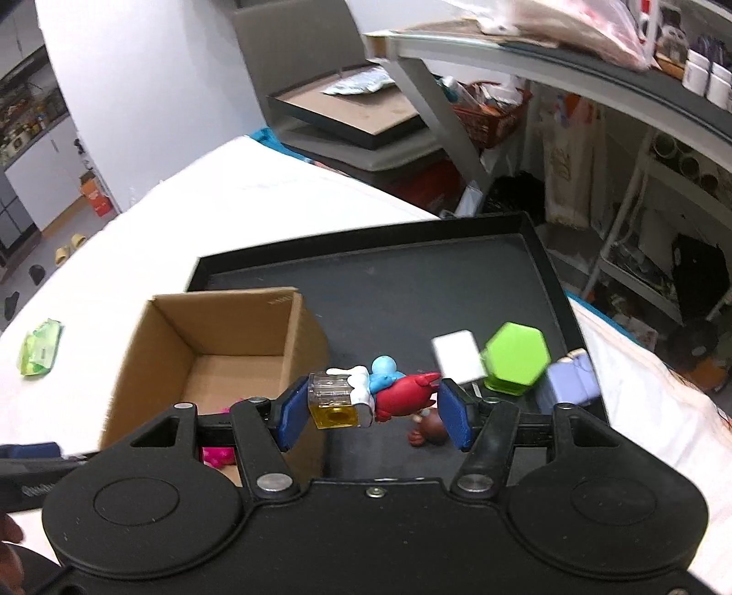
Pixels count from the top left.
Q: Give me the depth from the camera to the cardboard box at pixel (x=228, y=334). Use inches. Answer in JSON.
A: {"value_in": 11.1}
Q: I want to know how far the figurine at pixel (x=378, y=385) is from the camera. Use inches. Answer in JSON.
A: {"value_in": 5.0}
